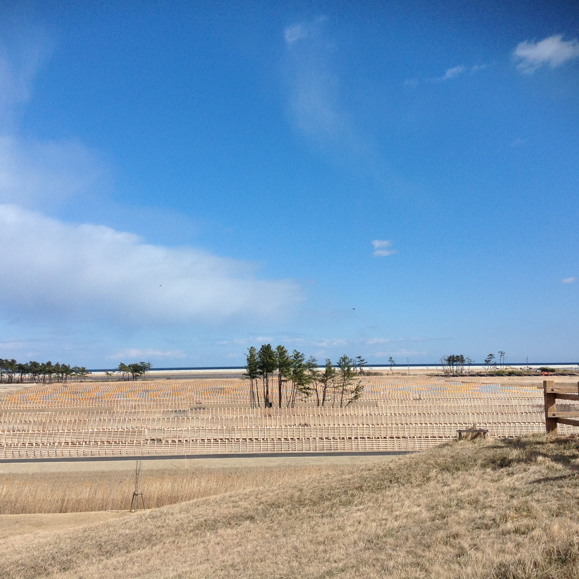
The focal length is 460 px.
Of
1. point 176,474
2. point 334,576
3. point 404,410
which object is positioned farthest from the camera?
point 404,410

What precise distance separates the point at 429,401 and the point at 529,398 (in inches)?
351

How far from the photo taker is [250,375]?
45.0m

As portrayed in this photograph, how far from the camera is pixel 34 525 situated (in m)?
16.3

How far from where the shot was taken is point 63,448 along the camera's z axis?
948 inches

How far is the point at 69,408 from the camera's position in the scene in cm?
4819

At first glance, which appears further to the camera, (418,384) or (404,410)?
(418,384)

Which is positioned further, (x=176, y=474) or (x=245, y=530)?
(x=176, y=474)

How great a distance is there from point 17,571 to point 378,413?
23049 millimetres

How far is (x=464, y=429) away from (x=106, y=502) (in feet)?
56.7

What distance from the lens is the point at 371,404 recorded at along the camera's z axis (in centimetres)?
4576

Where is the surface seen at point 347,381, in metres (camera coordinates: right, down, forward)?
(5.95, 9.46, 46.68)

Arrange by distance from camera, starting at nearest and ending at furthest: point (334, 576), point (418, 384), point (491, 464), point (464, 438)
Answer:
point (334, 576)
point (491, 464)
point (464, 438)
point (418, 384)

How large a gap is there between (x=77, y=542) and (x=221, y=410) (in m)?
29.2

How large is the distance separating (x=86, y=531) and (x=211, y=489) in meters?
5.19

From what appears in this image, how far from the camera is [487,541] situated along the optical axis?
7.33 m

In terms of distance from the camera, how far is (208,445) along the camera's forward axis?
80.5 ft

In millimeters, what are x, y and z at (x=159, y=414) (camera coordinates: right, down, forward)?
(-10562, 10205, 37096)

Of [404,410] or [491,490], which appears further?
[404,410]

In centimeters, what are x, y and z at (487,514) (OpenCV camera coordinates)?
(370, 425, 860)

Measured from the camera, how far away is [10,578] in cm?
1081

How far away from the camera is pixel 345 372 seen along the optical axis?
4230 cm

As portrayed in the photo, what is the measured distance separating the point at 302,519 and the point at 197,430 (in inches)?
598
